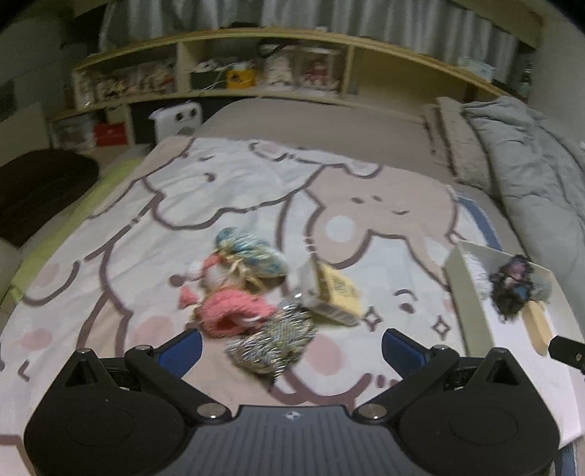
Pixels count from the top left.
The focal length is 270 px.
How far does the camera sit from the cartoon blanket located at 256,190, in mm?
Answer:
roughly 458 mm
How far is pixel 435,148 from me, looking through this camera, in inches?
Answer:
roughly 30.0 in
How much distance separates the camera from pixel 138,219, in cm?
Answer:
roughly 36.7 cm
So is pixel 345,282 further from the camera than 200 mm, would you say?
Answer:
yep
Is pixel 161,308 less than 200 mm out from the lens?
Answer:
nope
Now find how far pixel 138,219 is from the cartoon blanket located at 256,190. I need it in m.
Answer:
roughly 0.205 m
